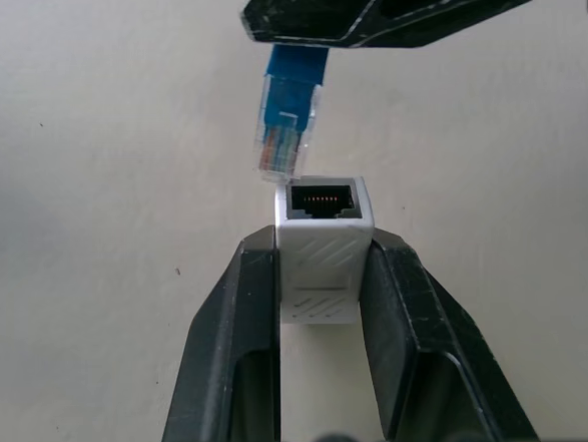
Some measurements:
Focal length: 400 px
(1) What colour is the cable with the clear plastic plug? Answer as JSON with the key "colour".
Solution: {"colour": "blue"}
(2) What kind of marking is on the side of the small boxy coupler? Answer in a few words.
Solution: slanted raised lines
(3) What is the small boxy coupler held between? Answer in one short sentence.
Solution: The coupler is between two dark gripper jaws.
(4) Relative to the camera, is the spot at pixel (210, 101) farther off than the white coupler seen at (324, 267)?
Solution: Yes
